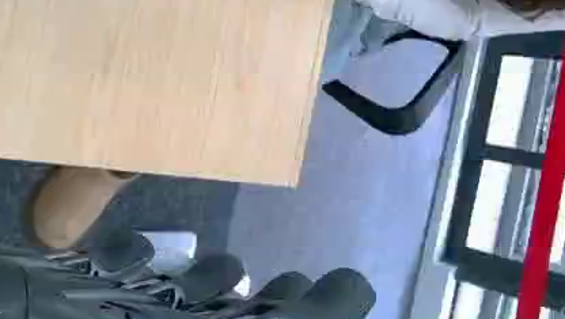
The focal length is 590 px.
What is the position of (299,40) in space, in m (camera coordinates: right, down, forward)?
(0.016, -0.126, 0.618)

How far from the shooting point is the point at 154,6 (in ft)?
1.448

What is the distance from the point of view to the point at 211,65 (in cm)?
51.0

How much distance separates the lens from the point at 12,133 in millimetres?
357

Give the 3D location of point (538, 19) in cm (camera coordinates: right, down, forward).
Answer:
(40.8, -22.8, 98.8)

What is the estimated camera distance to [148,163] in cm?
46.3

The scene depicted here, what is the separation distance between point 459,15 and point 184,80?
0.672 meters

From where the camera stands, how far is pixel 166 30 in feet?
1.503

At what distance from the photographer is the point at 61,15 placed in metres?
0.373

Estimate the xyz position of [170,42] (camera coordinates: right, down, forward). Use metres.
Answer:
(-0.091, -0.095, 0.464)

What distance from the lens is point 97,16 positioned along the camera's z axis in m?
0.397

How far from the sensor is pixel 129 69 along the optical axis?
43.3cm

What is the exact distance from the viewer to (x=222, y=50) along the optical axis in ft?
1.700
